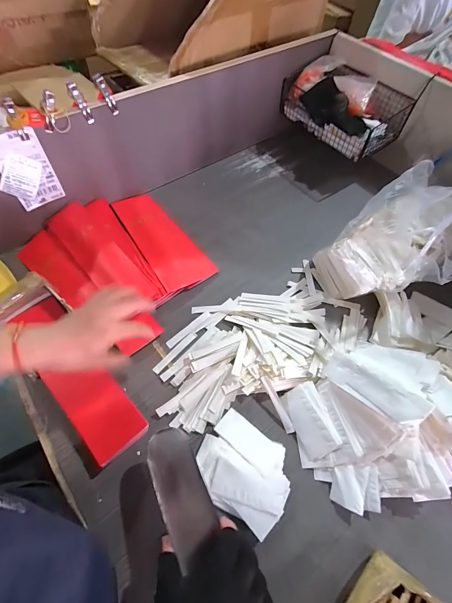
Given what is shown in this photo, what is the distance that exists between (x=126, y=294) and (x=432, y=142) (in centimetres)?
75.1

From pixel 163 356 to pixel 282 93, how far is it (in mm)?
713

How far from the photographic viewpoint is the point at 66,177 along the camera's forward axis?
0.63 meters

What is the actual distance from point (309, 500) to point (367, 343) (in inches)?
10.12

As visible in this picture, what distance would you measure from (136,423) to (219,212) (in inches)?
18.03

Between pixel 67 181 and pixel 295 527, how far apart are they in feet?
2.54

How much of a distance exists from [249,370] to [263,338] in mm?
61

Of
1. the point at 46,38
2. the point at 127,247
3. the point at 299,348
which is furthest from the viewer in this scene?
the point at 46,38

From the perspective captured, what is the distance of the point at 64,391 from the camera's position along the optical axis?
405 millimetres

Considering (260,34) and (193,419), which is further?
(260,34)

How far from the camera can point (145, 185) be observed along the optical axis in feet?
2.31

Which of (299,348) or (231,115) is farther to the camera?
(231,115)

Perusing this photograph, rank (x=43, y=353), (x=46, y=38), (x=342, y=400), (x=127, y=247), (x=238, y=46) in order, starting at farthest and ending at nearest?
(x=46, y=38) > (x=238, y=46) > (x=127, y=247) > (x=342, y=400) > (x=43, y=353)

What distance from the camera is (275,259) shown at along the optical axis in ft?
1.92

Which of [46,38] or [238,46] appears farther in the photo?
[46,38]

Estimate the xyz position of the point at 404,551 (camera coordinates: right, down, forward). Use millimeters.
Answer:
(227, 316, 357)

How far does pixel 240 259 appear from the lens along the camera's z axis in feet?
1.90

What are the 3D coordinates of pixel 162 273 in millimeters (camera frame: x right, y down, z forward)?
(-119, -52, 530)

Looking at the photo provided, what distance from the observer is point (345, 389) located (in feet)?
1.35

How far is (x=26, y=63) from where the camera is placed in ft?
2.88

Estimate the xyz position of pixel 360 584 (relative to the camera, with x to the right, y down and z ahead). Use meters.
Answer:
(0.155, 0.325, 0.324)

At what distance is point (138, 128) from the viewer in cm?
57.2

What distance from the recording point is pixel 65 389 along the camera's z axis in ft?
1.33
